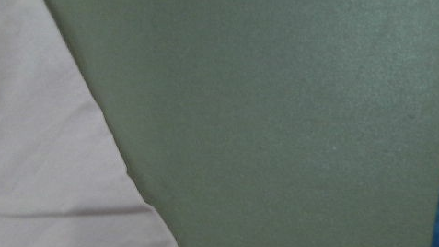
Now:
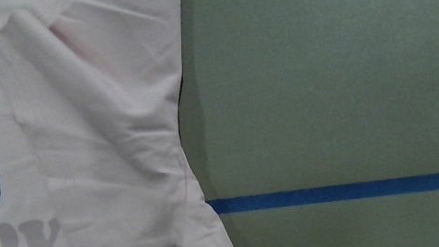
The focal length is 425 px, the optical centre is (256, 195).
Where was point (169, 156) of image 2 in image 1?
out of view
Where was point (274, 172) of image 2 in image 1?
out of view
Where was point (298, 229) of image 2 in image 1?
out of view
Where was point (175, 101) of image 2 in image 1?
out of view
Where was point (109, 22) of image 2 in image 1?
out of view
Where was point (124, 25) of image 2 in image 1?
out of view
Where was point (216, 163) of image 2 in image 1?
out of view
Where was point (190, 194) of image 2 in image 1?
out of view
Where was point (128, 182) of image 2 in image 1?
out of view
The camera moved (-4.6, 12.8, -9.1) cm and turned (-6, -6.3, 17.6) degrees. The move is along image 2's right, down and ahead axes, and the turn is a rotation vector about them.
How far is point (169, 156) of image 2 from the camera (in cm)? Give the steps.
Match in image 1: out of view, so can't triangulate
Estimated depth ~ 27.1 cm
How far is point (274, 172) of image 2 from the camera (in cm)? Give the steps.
Match in image 1: out of view, so can't triangulate
Estimated depth ~ 26.9 cm
